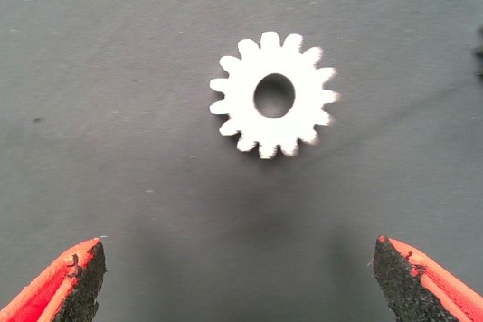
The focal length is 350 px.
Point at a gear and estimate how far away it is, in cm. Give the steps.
Pixel: (273, 59)
Endpoints: (227, 77), (326, 112)
Span in the image = sqrt((326 - 227)^2 + (112 - 77)^2) = 105 px
True span: about 3.5 cm
Depth = focal length * true span / span in the image = 350 * 3.5 / 105 = 11.7 cm
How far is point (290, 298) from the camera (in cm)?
15.0
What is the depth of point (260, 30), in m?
0.135
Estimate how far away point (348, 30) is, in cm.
13.4
